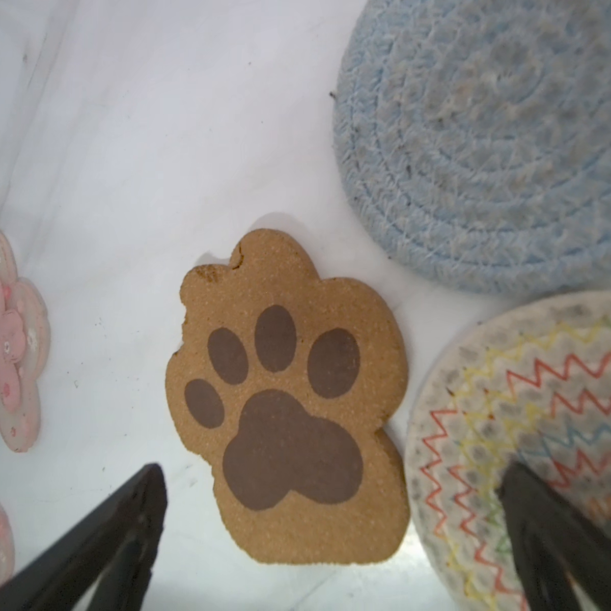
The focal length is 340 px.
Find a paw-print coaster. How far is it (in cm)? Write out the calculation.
Pixel: (287, 408)
Opposite edges: (285, 234), (288, 563)
Apparent size = sqrt((288 - 285)^2 + (563 - 234)^2) = 329 px
Actual size: about 12.5 cm
Depth = focal length * actual size / apparent size = 340 * 12.5 / 329 = 12.9 cm
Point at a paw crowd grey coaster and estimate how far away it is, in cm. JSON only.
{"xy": [568, 137], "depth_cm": 8.6}
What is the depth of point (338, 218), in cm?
12.2
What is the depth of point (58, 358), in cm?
22.4
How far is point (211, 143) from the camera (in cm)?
15.0
